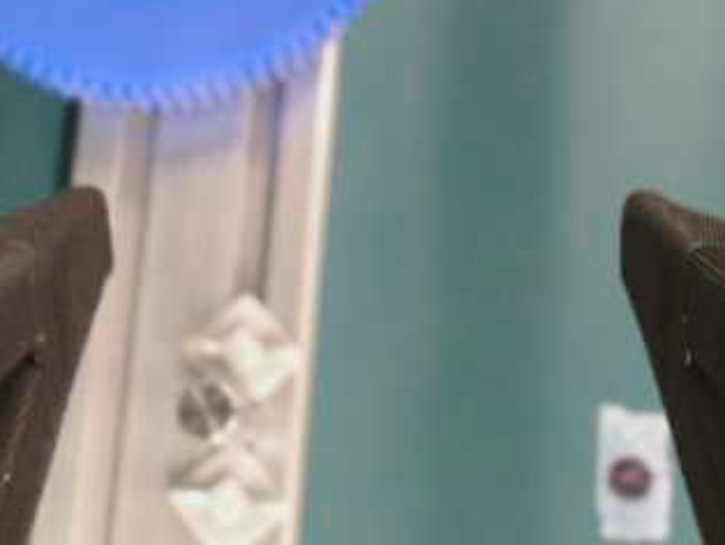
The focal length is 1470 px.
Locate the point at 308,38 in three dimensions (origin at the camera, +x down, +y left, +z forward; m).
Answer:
(-0.053, 0.012, 0.333)

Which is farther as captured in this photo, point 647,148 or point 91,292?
point 647,148

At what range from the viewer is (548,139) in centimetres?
38.3

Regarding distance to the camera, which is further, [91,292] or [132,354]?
[132,354]

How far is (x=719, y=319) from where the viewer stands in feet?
0.418

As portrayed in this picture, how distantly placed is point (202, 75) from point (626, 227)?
0.185 m

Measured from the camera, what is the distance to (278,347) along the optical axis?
0.344m

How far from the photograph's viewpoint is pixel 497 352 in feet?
1.218

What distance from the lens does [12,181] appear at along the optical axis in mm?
373

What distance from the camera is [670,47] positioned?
0.389 meters

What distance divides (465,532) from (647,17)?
145mm

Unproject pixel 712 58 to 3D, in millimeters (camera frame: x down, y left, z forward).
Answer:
(-57, -94, 388)

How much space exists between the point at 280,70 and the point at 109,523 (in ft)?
0.361

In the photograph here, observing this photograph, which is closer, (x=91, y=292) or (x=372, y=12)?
(x=91, y=292)

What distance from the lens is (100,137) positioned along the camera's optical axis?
1.165 ft

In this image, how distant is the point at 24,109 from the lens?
377 millimetres

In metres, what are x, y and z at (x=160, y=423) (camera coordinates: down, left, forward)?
(0.035, 0.046, 0.342)

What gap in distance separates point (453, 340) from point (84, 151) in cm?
10.3

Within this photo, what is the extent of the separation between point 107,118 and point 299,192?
0.163ft

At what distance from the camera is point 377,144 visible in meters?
0.381

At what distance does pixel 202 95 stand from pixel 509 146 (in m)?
0.090
